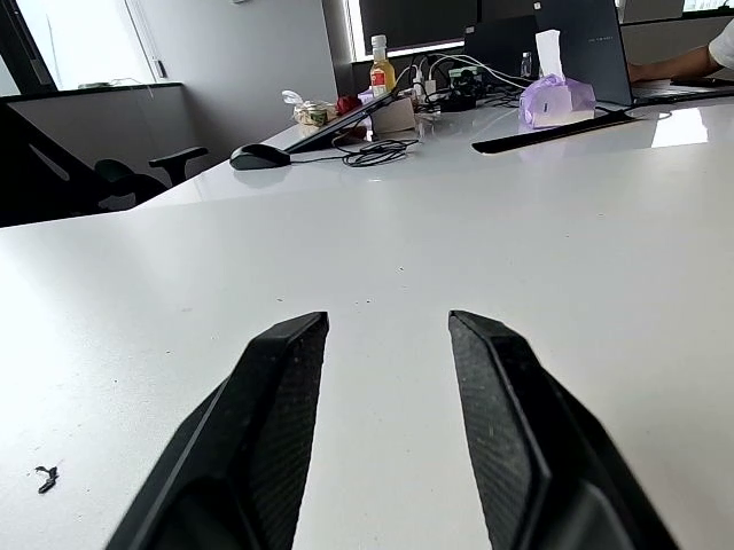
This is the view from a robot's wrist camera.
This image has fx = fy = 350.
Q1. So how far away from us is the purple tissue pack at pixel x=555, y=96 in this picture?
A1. About 0.53 m.

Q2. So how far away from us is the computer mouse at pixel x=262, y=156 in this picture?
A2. About 0.58 m.

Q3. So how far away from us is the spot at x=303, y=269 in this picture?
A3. About 0.25 m.

